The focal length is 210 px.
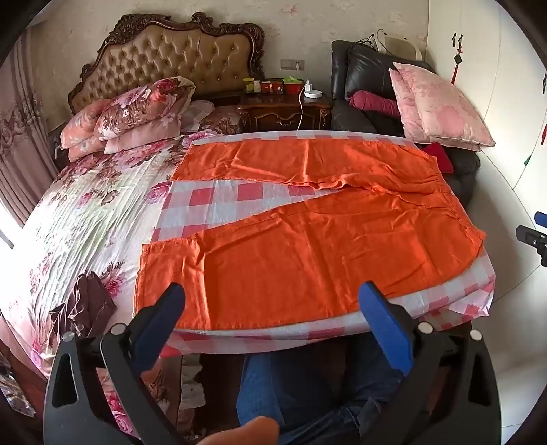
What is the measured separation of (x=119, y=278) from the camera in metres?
0.56

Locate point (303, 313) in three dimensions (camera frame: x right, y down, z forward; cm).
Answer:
(4.6, 13.5, 30.2)

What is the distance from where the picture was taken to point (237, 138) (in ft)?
2.06

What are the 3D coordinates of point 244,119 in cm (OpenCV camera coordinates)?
(-18.2, -65.9, 119.6)

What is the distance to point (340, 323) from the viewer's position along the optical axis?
11.38 inches

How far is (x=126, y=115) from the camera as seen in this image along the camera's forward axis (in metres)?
0.92

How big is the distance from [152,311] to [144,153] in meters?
1.31

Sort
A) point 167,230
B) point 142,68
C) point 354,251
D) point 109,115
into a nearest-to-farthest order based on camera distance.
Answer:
point 354,251 → point 167,230 → point 109,115 → point 142,68

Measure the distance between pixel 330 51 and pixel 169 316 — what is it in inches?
68.99

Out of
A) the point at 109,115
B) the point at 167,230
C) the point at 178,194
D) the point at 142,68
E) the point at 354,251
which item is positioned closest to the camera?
the point at 354,251

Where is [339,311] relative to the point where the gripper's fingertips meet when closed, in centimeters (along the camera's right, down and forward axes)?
(10.5, 10.0, 16.8)

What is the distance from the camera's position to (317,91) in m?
1.17

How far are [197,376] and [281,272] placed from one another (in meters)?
0.63

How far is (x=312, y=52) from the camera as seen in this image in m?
1.15

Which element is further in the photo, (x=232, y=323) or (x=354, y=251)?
(x=354, y=251)

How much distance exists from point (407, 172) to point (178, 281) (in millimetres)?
617

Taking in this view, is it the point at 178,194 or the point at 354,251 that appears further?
the point at 178,194

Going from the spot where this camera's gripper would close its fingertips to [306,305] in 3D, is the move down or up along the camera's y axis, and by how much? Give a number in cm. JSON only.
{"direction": "down", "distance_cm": 9.1}

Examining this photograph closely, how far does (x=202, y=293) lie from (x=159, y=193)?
0.67 metres

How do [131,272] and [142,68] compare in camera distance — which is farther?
[142,68]

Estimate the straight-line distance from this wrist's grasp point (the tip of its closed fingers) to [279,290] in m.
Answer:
0.21

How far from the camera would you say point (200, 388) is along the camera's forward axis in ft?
1.82

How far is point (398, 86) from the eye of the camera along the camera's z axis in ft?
2.79

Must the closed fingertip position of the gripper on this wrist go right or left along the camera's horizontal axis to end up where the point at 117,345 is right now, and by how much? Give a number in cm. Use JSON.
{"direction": "left", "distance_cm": 6.1}

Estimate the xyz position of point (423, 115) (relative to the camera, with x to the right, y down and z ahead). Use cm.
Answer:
(72.5, -52.7, 71.8)

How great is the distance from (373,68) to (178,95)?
1.25m

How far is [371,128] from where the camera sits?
87.0 centimetres
